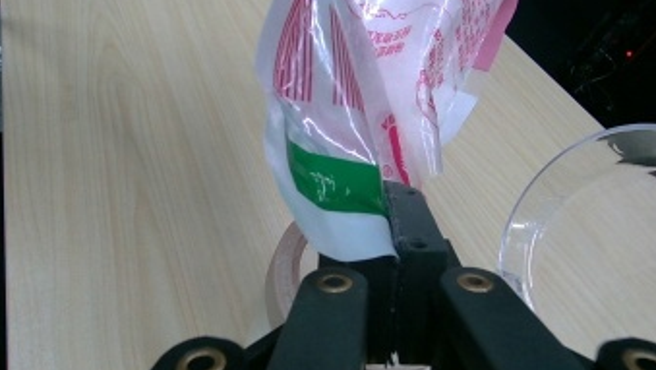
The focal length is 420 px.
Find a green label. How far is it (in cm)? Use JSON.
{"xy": [333, 183], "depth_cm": 10.1}
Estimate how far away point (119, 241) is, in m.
0.238
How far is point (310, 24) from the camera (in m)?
0.092
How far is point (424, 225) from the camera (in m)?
0.092
